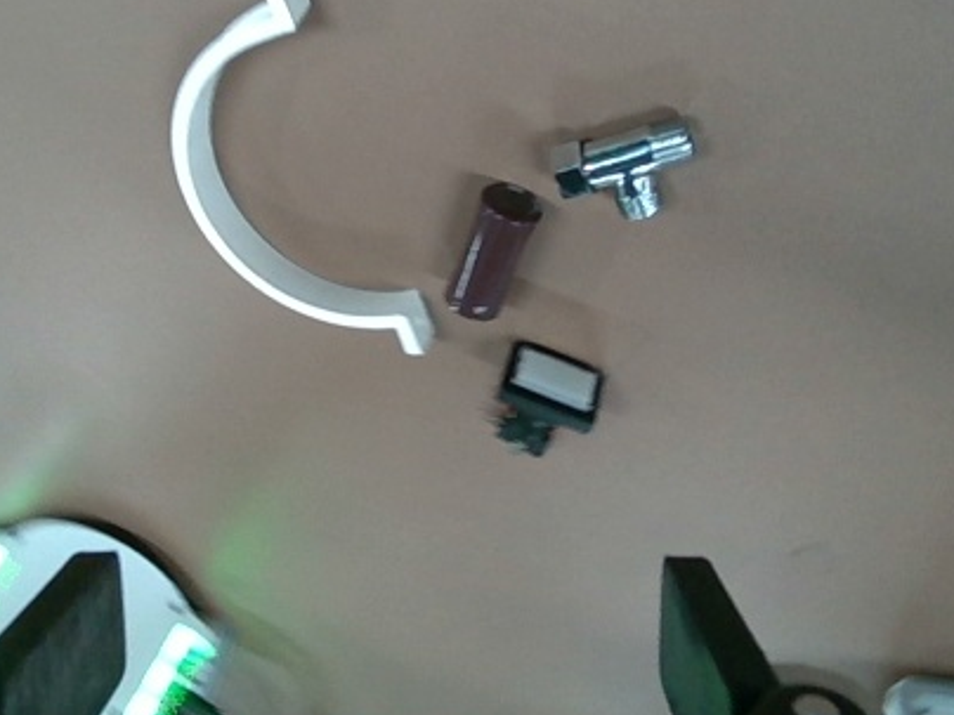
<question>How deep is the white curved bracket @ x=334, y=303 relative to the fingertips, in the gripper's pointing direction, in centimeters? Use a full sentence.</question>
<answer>The forward distance from the fingertips along the tool axis to the white curved bracket @ x=334, y=303 is 30.1 centimeters.</answer>
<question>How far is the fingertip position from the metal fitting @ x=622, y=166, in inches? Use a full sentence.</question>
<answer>From the end effector fingertips to the metal fitting @ x=622, y=166 it is 10.0 inches.</answer>
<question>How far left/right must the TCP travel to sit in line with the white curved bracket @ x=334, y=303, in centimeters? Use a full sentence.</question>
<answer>I need to move sideways to line up with the white curved bracket @ x=334, y=303, and the move is 4.8 centimeters to the left.</answer>
